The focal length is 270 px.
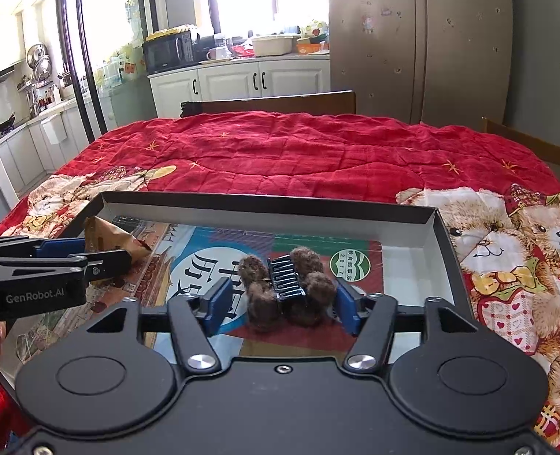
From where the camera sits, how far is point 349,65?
1056 millimetres

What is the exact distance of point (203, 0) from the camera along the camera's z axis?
1.55 metres

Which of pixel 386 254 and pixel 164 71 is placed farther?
pixel 164 71

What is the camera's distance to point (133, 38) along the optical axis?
1.54 metres

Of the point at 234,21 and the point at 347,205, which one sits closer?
the point at 347,205

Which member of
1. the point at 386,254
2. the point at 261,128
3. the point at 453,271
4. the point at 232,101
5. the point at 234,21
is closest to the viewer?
the point at 453,271

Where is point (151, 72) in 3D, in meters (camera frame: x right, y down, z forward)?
(-1.000, -1.190, 1.696)

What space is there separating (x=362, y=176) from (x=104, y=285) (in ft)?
0.92

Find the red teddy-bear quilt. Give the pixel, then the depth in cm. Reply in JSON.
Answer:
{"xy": [303, 150], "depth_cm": 35.8}

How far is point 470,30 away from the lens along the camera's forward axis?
0.75m

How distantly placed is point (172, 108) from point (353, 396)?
7.100 feet

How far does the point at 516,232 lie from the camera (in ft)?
0.67

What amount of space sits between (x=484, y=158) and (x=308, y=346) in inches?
14.84

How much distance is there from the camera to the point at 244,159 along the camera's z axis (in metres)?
0.36

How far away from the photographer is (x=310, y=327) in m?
0.16

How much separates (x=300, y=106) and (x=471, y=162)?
42.5cm

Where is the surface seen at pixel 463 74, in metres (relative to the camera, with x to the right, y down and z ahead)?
(0.850, -0.696, 0.897)

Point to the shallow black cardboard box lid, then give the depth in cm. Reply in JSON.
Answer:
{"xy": [269, 203], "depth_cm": 21.6}

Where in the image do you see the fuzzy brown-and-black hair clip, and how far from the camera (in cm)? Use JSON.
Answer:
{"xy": [289, 287], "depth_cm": 15.0}

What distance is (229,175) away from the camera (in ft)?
1.06
